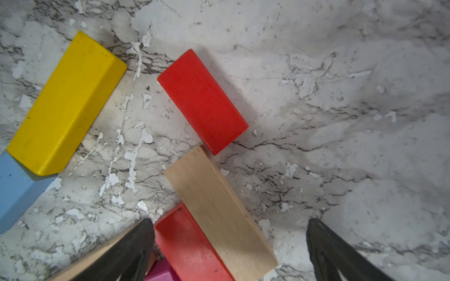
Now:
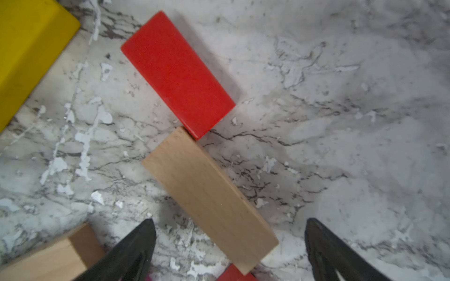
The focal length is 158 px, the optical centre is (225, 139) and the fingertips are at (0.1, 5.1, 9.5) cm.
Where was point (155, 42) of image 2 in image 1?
[186, 74]
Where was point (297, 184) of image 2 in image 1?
[320, 188]
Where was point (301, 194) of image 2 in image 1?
[325, 197]
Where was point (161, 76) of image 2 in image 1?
[188, 103]
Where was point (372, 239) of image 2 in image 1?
[408, 242]
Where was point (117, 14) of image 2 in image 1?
[154, 54]
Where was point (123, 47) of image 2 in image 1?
[159, 80]
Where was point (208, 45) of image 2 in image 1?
[227, 69]
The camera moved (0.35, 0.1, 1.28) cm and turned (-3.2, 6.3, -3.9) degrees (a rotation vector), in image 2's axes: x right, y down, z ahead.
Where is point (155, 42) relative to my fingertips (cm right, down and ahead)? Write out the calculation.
In image 1: (186, 74)
Lens distortion: small
Corrected for the turn = (186, 74) rotated by (3.2, -6.3, 3.9) degrees = (171, 58)
Parallax in x = 171 - 155 = 16 px
Pixels from centre = 171 - 225 = -54 px
Depth = (focal length * move right - pixels from centre * move ahead) / parallax = (158 * 0.35 - (-54) * 1.28) / 16 = (55.3 - (-69.12)) / 16 = 124.42 / 16 = 7.8 cm
Right of the camera ~ -3.5 cm
Down from the camera ~ -4.5 cm
Offset = (right, down, depth) - fingertips = (-3.5, -4.5, 7.8) - (0.1, 5.1, 9.5) = (-3.6, -9.6, -1.7) cm
Between the fingers? no
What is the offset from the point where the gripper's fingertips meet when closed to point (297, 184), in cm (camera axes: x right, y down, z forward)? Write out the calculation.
In image 1: (320, 188)
Lens distortion: small
Corrected for the turn = (320, 188) rotated by (3.2, -6.3, 3.9) degrees = (294, 181)
Parallax in x = 294 - 297 = -3 px, too small to triangulate
Depth ~ 11.0 cm
Right of the camera ~ 4.9 cm
Down from the camera ~ 2.9 cm
Offset = (right, down, depth) - fingertips = (4.9, 2.9, 11.0) - (0.1, 5.1, 9.5) = (4.8, -2.2, 1.5) cm
Between the fingers? no
